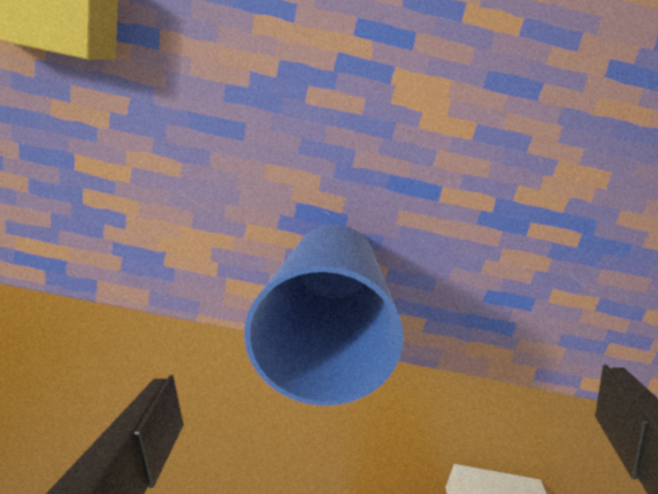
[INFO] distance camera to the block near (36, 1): 28 cm
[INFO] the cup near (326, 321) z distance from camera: 34 cm
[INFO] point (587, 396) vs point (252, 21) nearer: Point (252, 21)
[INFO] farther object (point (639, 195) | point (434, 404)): Point (434, 404)
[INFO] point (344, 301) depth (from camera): 36 cm
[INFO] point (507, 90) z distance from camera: 32 cm
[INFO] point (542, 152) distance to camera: 33 cm
